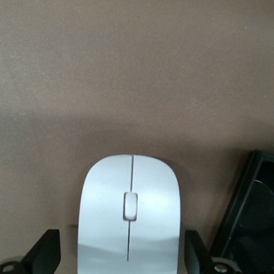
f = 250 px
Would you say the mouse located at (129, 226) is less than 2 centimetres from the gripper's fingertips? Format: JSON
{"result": false}
